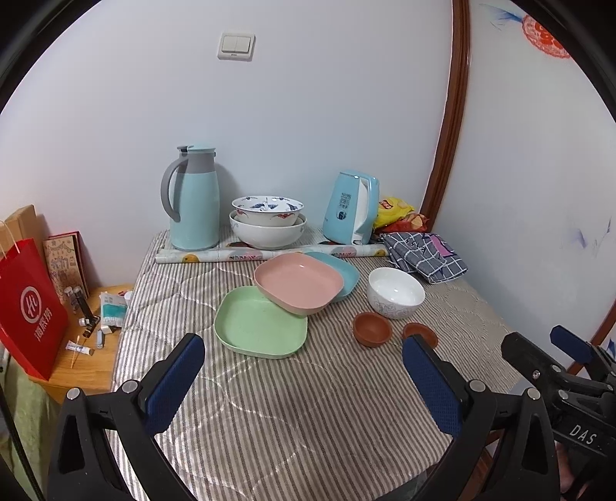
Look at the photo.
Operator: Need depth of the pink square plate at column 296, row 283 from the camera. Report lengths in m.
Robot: Estimated at 0.434m.
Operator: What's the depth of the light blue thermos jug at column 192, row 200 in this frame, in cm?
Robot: Its depth is about 46.1cm.
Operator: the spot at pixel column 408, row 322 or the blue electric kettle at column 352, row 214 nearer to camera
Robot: The spot at pixel column 408, row 322 is in front.
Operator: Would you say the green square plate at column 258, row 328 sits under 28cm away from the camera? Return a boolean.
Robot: False
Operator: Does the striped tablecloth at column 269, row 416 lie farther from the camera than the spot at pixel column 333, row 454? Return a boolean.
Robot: True
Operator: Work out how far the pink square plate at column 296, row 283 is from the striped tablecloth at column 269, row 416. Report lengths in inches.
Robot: I'd say 9.5in.
